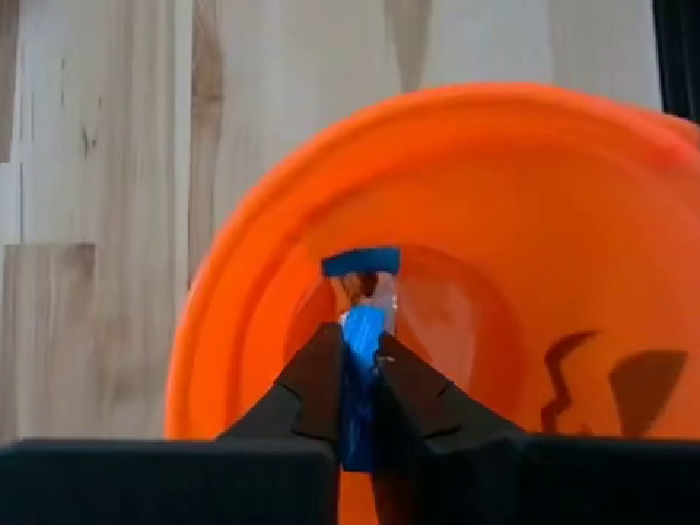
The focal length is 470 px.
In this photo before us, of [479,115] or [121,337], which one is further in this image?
[121,337]

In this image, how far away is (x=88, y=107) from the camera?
0.222 meters

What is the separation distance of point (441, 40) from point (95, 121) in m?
0.177

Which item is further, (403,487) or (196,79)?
(196,79)

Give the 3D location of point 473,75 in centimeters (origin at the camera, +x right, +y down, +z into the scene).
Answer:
(6.1, -9.4, 24.2)

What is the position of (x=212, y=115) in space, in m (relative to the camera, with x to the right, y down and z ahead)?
(-0.068, -0.072, 0.227)

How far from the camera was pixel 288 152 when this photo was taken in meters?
0.229

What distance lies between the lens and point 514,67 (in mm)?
245

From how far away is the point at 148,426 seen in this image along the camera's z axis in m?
0.207

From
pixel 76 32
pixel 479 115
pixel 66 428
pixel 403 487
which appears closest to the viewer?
pixel 403 487

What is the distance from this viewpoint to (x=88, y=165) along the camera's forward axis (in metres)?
0.219

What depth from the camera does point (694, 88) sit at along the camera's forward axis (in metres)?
0.249

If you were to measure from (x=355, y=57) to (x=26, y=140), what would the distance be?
0.167m

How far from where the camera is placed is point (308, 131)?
23.1 cm

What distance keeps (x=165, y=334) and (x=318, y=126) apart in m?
0.124

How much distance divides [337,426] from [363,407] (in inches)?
1.00

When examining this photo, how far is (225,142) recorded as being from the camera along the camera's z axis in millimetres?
226

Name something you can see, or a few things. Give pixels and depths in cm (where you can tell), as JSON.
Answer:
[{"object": "slim blue-and-white bar", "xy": [359, 350], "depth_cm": 9.0}, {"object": "orange cup", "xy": [538, 219]}]
